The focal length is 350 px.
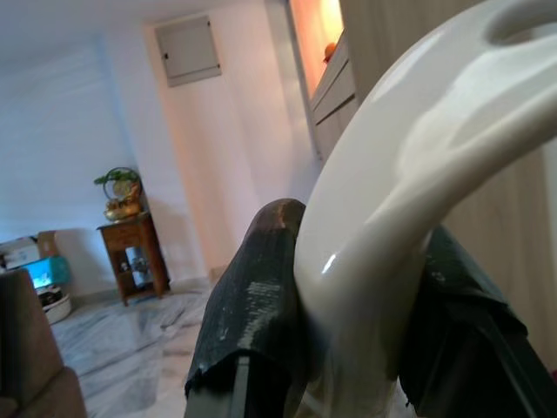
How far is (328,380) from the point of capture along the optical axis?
6.6cm

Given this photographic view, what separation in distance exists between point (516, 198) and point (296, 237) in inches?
40.72

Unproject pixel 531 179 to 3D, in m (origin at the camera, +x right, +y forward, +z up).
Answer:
(0.640, 0.894, 0.062)

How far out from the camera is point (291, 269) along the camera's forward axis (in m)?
0.062

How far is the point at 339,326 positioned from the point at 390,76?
0.045m

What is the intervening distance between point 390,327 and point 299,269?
0.062ft

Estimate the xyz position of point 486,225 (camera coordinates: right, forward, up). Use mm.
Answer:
(544, 922, -57)

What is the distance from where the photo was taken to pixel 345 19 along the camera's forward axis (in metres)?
0.891

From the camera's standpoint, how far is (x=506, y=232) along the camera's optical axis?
924 mm

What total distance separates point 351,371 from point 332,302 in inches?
0.71

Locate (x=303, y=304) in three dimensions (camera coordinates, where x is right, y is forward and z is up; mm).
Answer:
(4, 59, -17)

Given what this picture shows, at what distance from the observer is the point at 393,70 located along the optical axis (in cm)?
6.4

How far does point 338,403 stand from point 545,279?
1.133 metres

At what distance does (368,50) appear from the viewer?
897mm

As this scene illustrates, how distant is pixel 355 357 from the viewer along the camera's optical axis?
0.206 ft

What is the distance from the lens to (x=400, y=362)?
0.068 meters

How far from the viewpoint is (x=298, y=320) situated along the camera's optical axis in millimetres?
59
